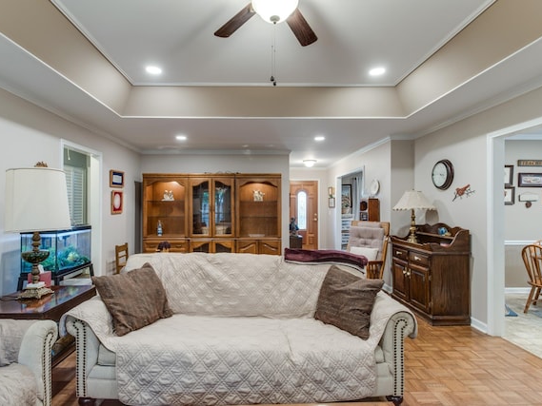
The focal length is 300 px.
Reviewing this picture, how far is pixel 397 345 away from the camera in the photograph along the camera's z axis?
6.38 feet

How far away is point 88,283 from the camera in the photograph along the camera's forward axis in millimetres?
2694

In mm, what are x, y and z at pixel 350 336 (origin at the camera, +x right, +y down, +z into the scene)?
(524, 886, 2025)

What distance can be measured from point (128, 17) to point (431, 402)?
340 centimetres

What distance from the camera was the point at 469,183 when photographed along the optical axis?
11.3 ft

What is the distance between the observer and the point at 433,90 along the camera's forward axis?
298cm

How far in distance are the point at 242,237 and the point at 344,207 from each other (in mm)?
4293

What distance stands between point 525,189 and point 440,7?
4.02 metres

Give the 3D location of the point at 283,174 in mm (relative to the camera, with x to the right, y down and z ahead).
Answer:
(223, -525, 5565)

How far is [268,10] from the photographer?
5.24 ft

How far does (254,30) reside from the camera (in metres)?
2.32

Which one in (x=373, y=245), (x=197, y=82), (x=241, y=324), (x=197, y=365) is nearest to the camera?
(x=197, y=365)

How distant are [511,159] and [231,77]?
14.7 ft

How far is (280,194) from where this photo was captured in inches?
210

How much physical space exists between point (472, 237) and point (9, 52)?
14.5 feet

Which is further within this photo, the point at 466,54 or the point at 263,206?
the point at 263,206

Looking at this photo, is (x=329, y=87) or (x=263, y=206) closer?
(x=329, y=87)

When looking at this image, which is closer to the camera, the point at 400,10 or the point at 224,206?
the point at 400,10

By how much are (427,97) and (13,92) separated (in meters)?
3.76

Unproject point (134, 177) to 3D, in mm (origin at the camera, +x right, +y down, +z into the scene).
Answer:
(-2334, -440, 5135)

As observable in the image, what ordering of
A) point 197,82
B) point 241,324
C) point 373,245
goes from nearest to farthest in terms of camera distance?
1. point 241,324
2. point 197,82
3. point 373,245

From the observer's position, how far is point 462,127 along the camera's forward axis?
11.7 ft

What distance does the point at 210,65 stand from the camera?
288cm
